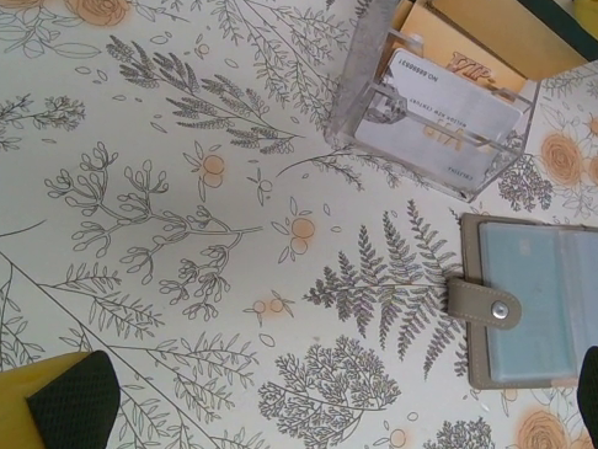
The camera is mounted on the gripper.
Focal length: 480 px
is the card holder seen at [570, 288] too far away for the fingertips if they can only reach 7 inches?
yep

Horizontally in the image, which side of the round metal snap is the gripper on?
left

